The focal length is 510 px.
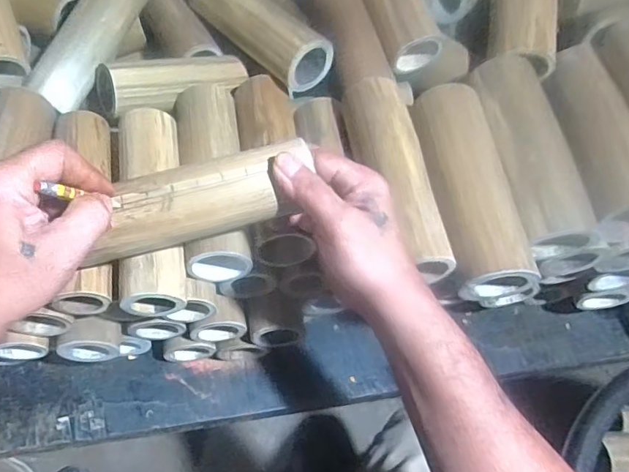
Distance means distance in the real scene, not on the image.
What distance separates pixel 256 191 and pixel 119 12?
26.0cm

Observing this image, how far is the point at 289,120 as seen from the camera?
0.48 metres

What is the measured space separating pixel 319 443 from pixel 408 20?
0.71 metres

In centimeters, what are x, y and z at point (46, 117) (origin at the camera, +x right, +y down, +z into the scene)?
(-24.2, -10.8, 43.0)

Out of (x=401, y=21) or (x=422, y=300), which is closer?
(x=422, y=300)

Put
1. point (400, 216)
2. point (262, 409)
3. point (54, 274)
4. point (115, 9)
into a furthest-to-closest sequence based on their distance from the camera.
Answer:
point (262, 409)
point (115, 9)
point (400, 216)
point (54, 274)

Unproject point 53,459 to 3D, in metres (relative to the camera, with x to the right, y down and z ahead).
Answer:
(-0.489, 0.421, 0.862)

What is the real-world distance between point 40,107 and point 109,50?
0.286 ft

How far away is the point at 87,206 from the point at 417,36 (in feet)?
1.17

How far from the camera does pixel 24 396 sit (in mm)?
468

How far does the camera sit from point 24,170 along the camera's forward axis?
25.2cm

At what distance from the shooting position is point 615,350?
651mm

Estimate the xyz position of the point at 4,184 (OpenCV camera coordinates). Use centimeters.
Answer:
(-16.1, -2.7, 24.1)

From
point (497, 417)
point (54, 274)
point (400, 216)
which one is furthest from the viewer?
point (400, 216)

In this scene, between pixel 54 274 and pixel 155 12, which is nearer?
pixel 54 274

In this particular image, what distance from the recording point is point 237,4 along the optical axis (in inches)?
19.55

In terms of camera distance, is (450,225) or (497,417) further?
(450,225)

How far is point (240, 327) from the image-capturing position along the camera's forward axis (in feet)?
1.56

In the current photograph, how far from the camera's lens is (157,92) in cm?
46.4

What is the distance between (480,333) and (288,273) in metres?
0.28

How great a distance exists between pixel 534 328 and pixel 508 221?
289mm

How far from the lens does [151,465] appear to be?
0.91 m

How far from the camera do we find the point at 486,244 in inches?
15.95
